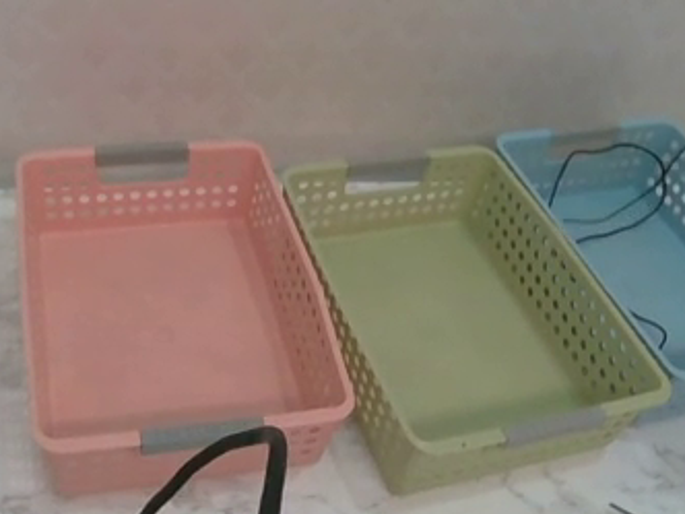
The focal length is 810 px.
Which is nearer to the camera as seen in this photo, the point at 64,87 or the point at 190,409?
the point at 190,409

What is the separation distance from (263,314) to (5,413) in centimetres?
22.3

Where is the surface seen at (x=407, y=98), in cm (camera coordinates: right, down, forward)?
(6.1, -15.4, 81.4)

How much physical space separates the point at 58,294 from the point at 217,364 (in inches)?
5.85

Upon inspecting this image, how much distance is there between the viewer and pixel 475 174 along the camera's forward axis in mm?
773

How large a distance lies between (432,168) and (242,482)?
0.341 metres

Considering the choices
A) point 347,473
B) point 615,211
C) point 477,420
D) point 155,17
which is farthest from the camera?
point 615,211

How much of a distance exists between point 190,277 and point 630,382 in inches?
14.25

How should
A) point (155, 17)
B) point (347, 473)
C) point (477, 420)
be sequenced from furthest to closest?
point (155, 17) → point (477, 420) → point (347, 473)

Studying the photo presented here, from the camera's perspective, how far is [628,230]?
0.846 m

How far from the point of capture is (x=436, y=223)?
2.619 feet

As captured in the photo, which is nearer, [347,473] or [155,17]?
[347,473]

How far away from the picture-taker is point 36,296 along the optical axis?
603mm

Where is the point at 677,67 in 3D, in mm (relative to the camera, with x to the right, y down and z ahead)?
(337, -190, 870)

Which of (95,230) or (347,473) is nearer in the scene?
(347,473)

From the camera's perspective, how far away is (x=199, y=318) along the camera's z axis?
660 millimetres

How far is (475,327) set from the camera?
712 mm

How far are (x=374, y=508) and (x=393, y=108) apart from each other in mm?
412

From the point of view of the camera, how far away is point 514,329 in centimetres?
72.0

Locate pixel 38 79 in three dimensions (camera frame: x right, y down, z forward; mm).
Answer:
(-270, -158, 703)

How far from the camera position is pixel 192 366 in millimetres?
624

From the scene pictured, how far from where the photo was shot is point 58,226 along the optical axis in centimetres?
69.5

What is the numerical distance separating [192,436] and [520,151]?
452mm
